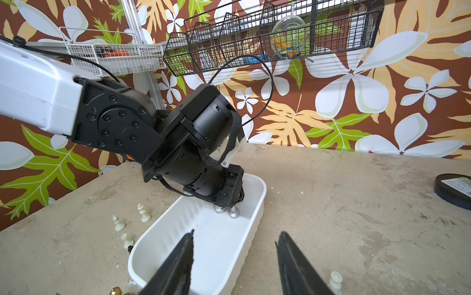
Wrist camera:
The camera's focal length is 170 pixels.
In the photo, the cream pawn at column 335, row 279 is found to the right of the gripper.
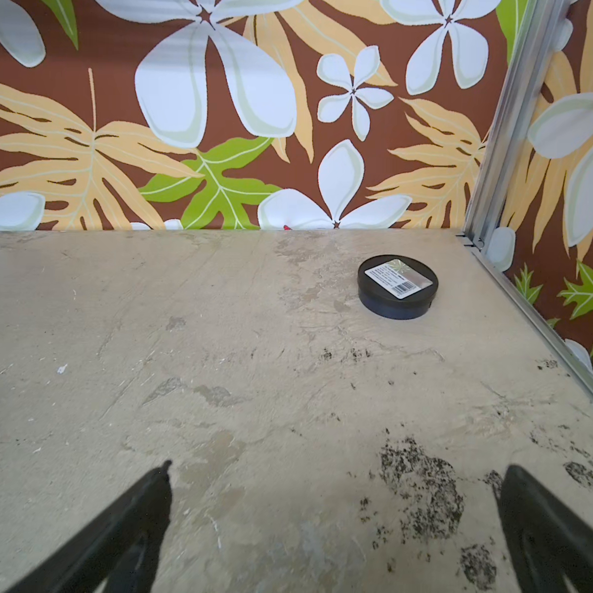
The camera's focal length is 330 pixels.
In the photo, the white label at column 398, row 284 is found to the right of the gripper.
